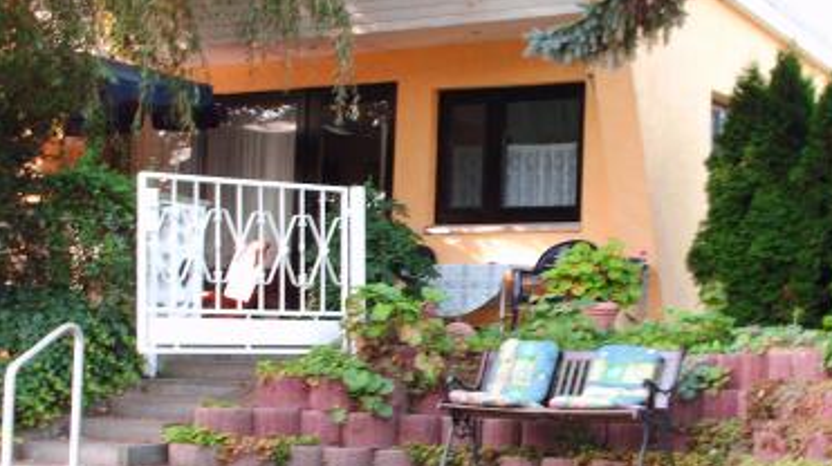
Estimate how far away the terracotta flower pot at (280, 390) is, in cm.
1040.6
